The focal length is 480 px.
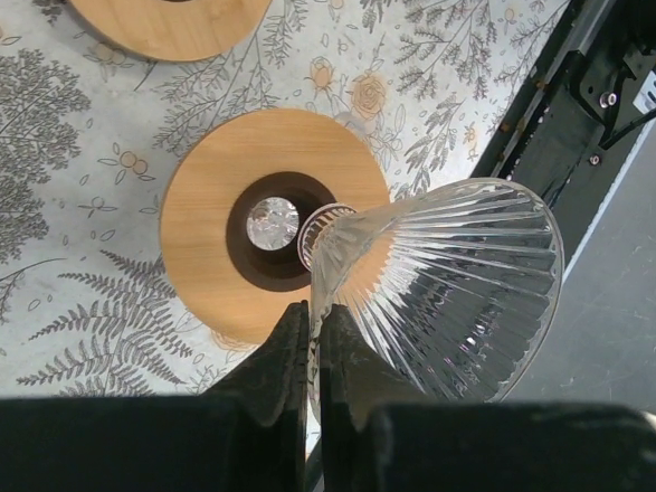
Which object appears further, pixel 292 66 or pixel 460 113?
pixel 460 113

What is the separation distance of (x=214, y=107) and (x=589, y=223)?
1.206ft

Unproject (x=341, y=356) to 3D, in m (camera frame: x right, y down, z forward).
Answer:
(0.003, 0.022, 0.096)

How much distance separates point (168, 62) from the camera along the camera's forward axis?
26.8cm

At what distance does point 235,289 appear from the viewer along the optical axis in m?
0.24

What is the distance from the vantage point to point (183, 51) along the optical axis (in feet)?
0.87

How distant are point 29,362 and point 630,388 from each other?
616mm

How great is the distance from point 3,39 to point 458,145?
30.7 cm

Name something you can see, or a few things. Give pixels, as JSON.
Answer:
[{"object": "clear ribbed glass dripper", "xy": [445, 284]}]

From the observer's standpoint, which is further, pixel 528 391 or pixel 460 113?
pixel 528 391

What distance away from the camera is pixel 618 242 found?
491mm

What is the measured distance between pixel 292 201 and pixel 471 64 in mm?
212

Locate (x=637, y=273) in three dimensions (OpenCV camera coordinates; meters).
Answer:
(0.336, 0.030, 0.517)

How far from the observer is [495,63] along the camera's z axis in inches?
15.03

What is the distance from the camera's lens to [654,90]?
462 mm

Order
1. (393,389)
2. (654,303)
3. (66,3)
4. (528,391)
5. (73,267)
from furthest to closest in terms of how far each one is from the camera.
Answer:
(654,303)
(528,391)
(73,267)
(66,3)
(393,389)

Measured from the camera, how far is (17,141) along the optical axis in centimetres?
26.5

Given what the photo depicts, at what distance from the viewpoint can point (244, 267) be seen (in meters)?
0.23
